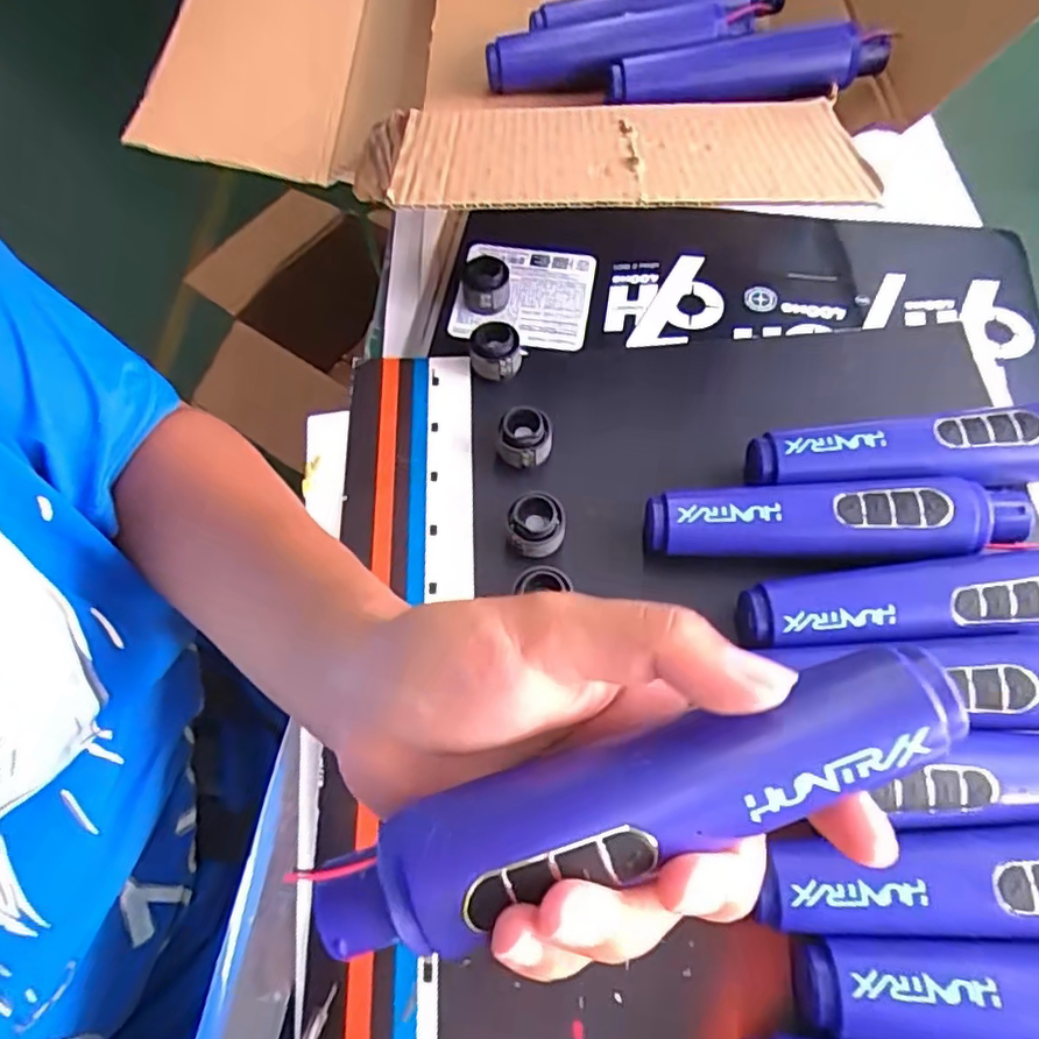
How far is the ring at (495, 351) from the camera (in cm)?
40.7
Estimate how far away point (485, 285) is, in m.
0.42
